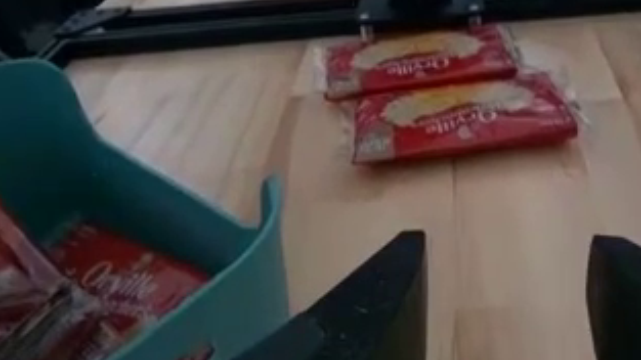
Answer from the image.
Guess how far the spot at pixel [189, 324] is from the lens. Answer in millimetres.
241 mm or so.
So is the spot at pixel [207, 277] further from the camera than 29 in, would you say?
nope
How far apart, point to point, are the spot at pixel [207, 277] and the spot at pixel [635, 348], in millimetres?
About 299 mm, straight-line.
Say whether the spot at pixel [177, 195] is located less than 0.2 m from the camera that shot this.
nope
